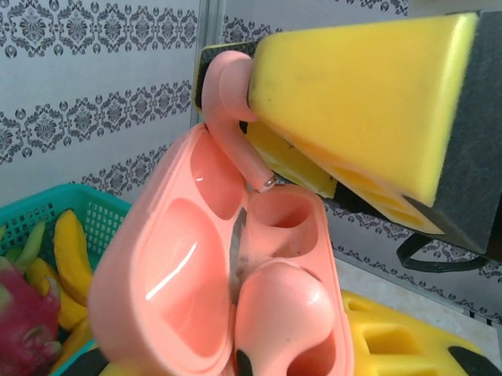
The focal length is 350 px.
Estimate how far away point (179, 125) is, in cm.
76.0
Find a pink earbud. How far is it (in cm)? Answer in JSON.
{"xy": [285, 310], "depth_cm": 5.4}
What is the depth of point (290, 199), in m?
0.09
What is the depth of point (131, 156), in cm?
66.2
